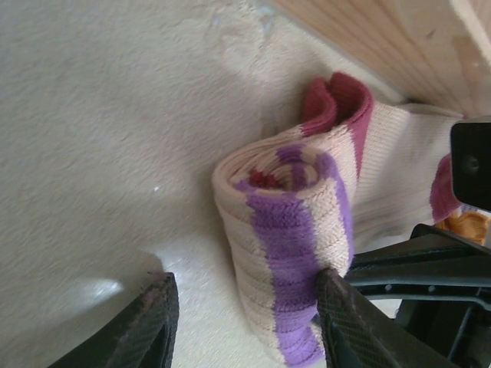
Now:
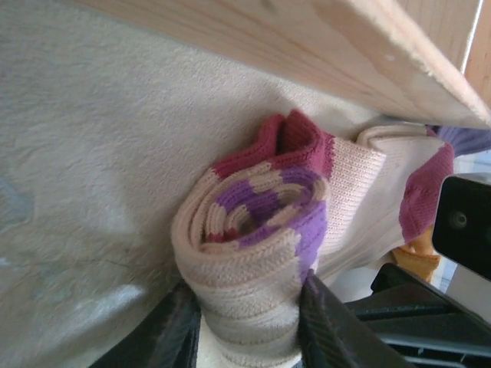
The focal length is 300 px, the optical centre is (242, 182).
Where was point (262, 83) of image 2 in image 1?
[374, 84]
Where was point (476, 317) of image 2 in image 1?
out of view
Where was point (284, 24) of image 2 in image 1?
[427, 46]
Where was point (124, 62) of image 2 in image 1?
[321, 64]
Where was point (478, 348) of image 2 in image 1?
out of view
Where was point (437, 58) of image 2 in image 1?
out of view
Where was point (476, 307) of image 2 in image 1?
out of view
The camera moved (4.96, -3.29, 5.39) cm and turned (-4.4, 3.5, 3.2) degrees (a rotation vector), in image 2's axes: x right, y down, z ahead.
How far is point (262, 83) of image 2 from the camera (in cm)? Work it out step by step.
Match in image 1: (374, 84)
Lens distortion: small
Without the rotation = (374, 84) rotated by (4.4, -3.5, -3.2) degrees = (350, 54)
Parallax in x = 350 - 262 = 88 px
Pixels from centre = 350 - 242 = 108 px
Depth = (focal length × move right - pixels from centre × move ahead) / parallax = (300 × 4.96 - 108 × 5.39) / 88 = (1488 - 582.12) / 88 = 905.88 / 88 = 10.3 cm
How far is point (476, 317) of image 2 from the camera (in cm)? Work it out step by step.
Match in image 1: out of view, so can't triangulate
Depth ≈ 12.5 cm
